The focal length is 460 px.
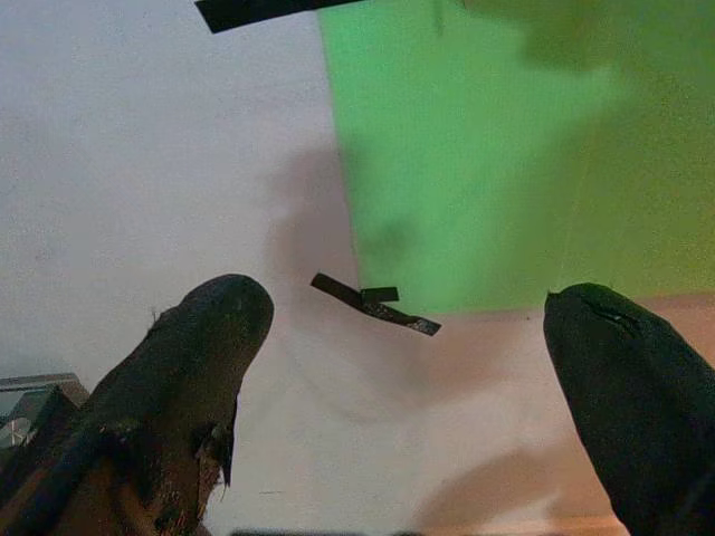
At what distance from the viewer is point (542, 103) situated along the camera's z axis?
0.282 meters

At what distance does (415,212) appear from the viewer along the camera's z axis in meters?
0.329

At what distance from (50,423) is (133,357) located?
1.378 feet

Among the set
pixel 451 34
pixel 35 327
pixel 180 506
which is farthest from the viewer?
pixel 35 327

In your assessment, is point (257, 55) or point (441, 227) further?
point (441, 227)

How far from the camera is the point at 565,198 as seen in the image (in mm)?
325

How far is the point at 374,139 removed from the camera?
11.57 inches

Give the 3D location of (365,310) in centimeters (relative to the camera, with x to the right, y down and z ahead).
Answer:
(0.2, 3.6, 38.6)

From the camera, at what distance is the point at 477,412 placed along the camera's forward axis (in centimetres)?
48.2

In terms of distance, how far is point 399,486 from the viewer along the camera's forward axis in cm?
57.7

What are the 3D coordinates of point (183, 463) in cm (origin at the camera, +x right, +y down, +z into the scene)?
(-2.7, 2.9, 6.8)

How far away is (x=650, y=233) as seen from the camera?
347 millimetres

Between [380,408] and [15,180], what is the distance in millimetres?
364

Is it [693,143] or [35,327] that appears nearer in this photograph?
[693,143]

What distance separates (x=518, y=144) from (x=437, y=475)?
0.427m

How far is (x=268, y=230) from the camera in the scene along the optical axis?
0.337 m

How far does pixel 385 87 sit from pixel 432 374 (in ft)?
0.902

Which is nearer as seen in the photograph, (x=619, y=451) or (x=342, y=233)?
(x=619, y=451)

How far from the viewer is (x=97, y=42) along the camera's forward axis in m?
0.255

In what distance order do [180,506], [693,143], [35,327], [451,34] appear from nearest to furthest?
[180,506] < [451,34] < [693,143] < [35,327]

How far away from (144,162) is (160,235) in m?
0.058

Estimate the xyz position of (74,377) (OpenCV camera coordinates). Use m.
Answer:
(-0.274, 0.104, 0.431)

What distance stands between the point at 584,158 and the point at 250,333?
287 millimetres
